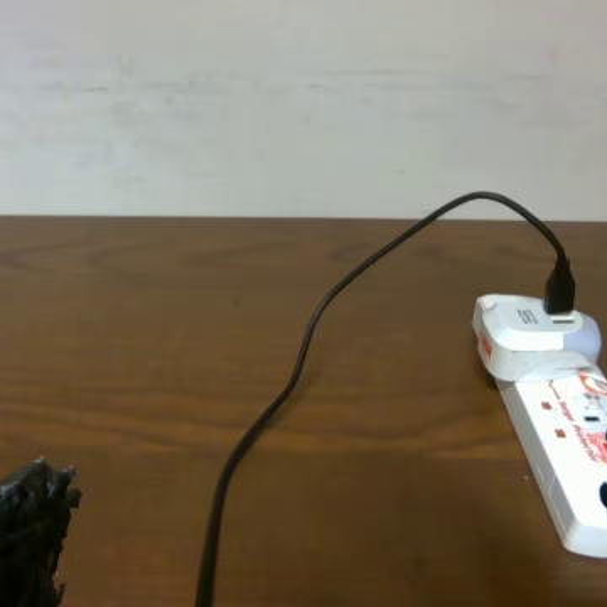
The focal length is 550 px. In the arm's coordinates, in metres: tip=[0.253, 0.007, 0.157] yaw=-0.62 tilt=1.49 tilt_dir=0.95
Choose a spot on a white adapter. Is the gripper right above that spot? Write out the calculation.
White adapter: pixel (538, 351)
Spot straight below the gripper: below the picture
Error right in the picture ≈ 0.129 m
Error up in the picture ≈ 0.205 m
Picture right, in the arm's axes = (cos(yaw), sin(yaw)) = (cos(-0.62), sin(-0.62)) = (0.814, -0.581)
Picture up, in the arm's axes = (-sin(yaw), cos(yaw)) = (0.581, 0.814)
Move = error right × picture right + error up × picture up = 0.129 × (0.814, -0.581) + 0.205 × (0.581, 0.814) = (0.224, 0.092) m
Target = tip + move = (0.253, 0.007) + (0.224, 0.092) = (0.477, 0.099) m
Distance to move = √(0.224² + 0.092²) = 0.242 m
Lined up (within 0.02 m)? 0.242 ≥ 0.02, so no
